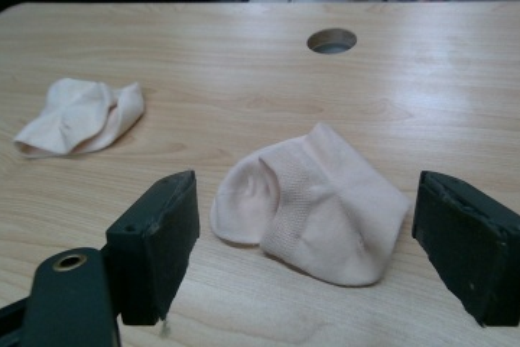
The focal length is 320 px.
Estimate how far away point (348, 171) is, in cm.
19.2
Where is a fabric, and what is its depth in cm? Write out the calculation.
Position in the image: (91, 112)
Edge pixels: (34, 119), (144, 109)
Span in pixels = sqrt((144 - 34)**2 + (119 - 109)**2) = 110 px
Real span ~ 9.5 cm
Distance from the camera = focal length * real span / span in pixels = 320 * 9.5 / 110 = 27.6 cm
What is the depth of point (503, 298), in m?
0.066
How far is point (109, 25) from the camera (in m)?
0.416
